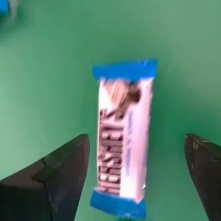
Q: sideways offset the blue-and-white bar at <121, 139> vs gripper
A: left: 0.9 centimetres
